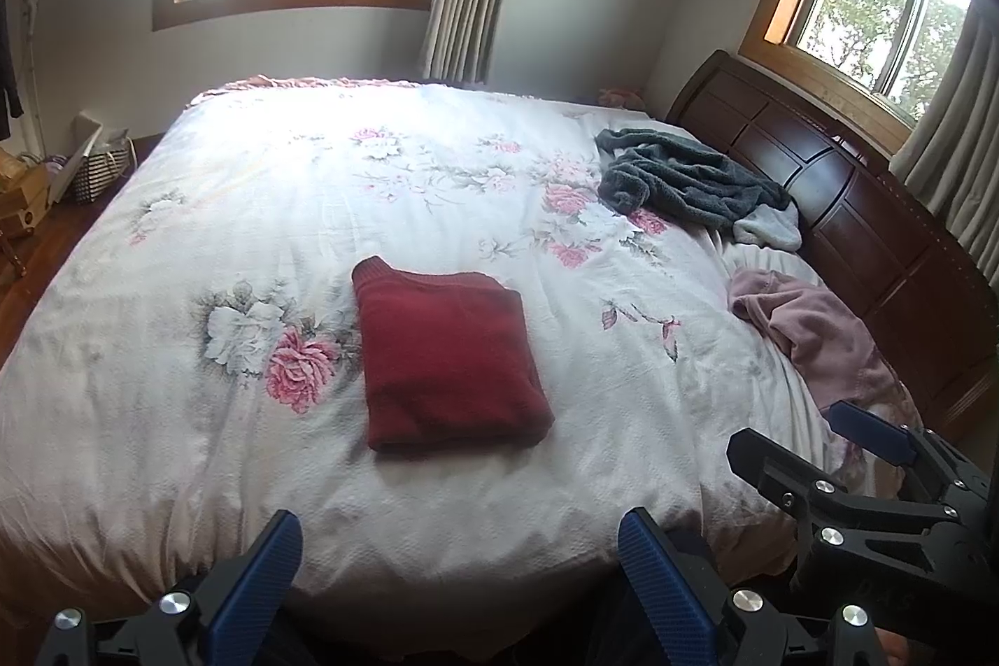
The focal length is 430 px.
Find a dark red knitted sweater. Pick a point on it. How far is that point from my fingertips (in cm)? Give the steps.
Where the fingertips would meet: at (458, 501), depth ≈ 13.1 cm
Dark red knitted sweater: at (450, 370), depth ≈ 54.6 cm
Ahead = object depth - fingertip depth = 54.6 - 13.1 = 41.5 cm
Right of the fingertips ≈ -1.1 cm
Down from the fingertips ≈ -5.9 cm
Distance = sqrt(ahead^2 + right^2 + down^2) = sqrt(41.5^2 + (-1.1)^2 + (-5.9)^2) = 41.9 cm
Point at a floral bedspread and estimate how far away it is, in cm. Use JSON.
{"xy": [178, 392], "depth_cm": 46.9}
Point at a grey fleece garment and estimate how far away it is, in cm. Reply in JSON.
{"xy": [678, 178], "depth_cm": 92.7}
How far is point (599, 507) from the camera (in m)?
0.487
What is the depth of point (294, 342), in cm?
55.4
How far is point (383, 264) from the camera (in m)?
0.646
